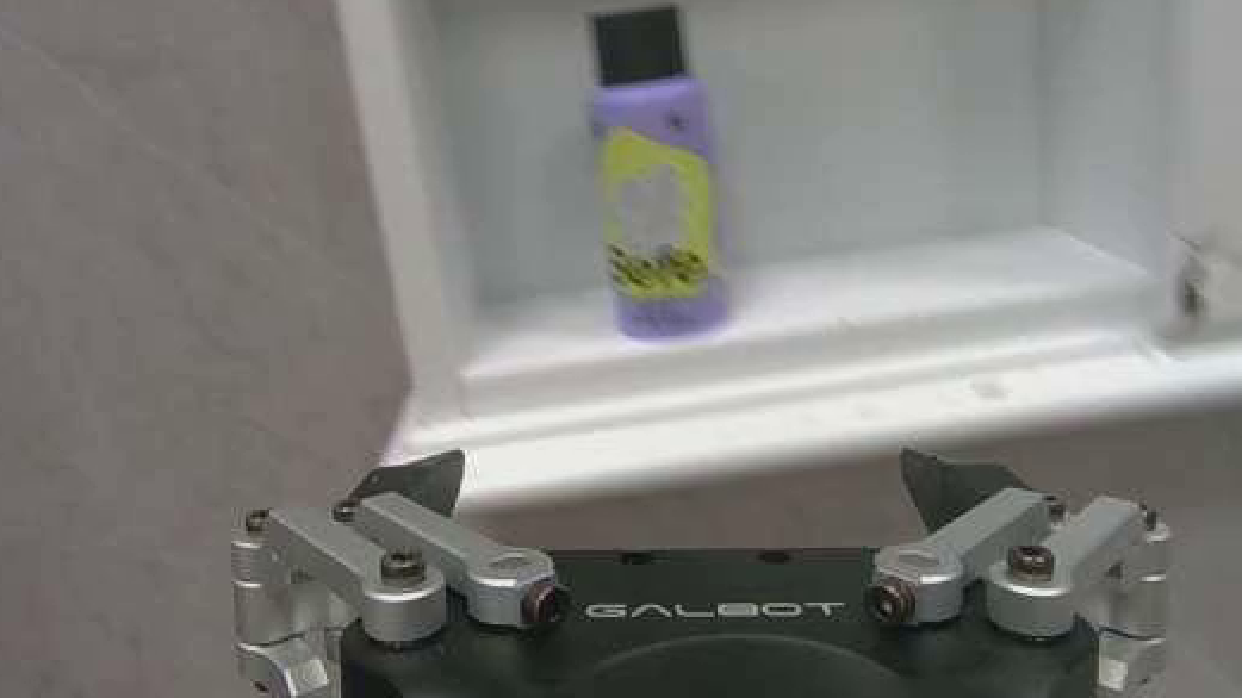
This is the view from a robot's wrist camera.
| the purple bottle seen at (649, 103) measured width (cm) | 3.9 |
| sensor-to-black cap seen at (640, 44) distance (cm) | 33.2 |
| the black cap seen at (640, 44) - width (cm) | 3.1 |
